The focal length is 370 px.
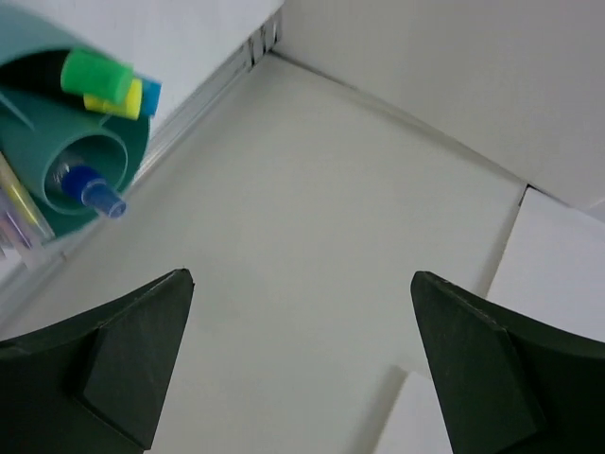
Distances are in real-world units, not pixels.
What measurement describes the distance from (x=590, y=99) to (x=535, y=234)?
0.611ft

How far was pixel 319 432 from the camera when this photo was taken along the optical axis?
435mm

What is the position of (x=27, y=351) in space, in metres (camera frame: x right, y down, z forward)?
(-0.050, 0.023, 0.068)

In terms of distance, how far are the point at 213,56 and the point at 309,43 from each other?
0.613 ft

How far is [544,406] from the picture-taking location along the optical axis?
67 mm

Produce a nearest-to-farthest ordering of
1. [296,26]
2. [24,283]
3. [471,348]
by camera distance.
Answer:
[471,348] → [24,283] → [296,26]

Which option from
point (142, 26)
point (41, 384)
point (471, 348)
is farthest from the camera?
point (142, 26)

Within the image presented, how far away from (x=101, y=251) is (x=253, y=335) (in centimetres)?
24.4

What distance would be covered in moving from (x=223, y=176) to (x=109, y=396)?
1.608 feet

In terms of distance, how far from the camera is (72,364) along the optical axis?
74 mm

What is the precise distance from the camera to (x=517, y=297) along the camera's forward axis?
482 millimetres

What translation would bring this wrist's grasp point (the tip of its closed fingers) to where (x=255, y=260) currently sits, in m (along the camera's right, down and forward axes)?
(-0.060, 0.027, 0.363)

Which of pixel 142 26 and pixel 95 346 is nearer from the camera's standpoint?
pixel 95 346

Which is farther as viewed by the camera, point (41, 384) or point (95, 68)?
point (95, 68)

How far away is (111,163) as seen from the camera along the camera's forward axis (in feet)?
0.89

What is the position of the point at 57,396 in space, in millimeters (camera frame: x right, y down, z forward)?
(-46, 33, 70)

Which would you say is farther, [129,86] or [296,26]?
[296,26]

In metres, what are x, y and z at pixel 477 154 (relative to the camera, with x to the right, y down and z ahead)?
(0.273, -0.108, 0.566)

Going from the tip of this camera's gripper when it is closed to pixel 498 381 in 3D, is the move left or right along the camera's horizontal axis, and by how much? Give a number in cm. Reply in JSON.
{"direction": "right", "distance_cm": 4.5}

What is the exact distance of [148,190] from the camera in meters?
0.55

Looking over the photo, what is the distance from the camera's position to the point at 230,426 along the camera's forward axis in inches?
17.31

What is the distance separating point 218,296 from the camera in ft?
1.62

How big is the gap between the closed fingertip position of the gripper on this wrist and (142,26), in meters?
0.33

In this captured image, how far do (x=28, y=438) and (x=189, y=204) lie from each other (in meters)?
0.49

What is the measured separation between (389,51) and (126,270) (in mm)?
470

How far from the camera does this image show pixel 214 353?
0.47 m

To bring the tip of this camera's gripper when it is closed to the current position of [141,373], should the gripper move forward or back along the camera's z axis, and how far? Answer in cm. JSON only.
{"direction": "back", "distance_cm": 4.4}
